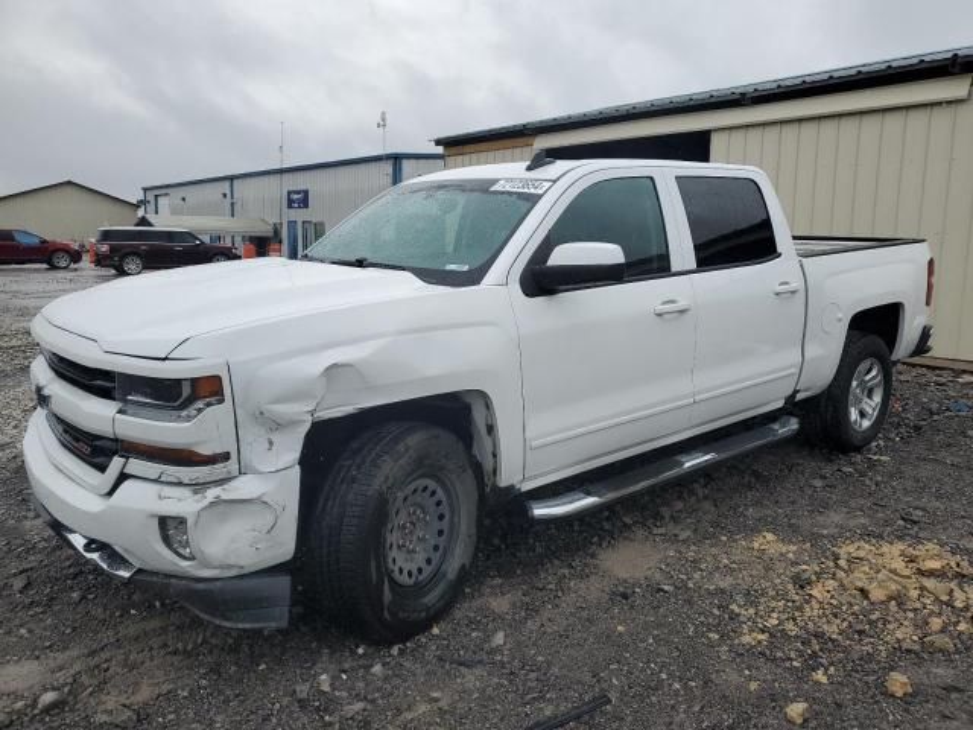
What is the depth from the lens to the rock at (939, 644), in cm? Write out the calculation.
Edge pixels: (924, 643), (954, 643)
Physical size across the line of sight ≈ 11.8 cm
Size in the image = 954 - 924 = 30 px
Focal length ≈ 830 px
Distance = focal length · physical size / size in the image = 830 · 11.8 / 30 = 326.5 cm
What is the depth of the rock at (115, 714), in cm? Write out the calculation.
Edge pixels: (94, 715), (137, 718)
Physical size across the line of sight ≈ 14.7 cm
Size in the image = √((137 - 94)² + (718 - 715)²) = 43 px
Distance = focal length · physical size / size in the image = 830 · 14.7 / 43 = 283.7 cm
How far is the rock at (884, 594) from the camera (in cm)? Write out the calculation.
Edge pixels: (866, 596), (898, 587)
Physical size across the line of sight ≈ 15.0 cm
Size in the image = √((898 - 866)² + (596 - 587)²) = 33 px
Distance = focal length · physical size / size in the image = 830 · 15.0 / 33 = 377.3 cm
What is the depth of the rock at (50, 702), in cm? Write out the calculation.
Edge pixels: (35, 708), (64, 694)
Physical size across the line of sight ≈ 11.1 cm
Size in the image = √((64 - 35)² + (708 - 694)²) = 32 px
Distance = focal length · physical size / size in the image = 830 · 11.1 / 32 = 287.9 cm
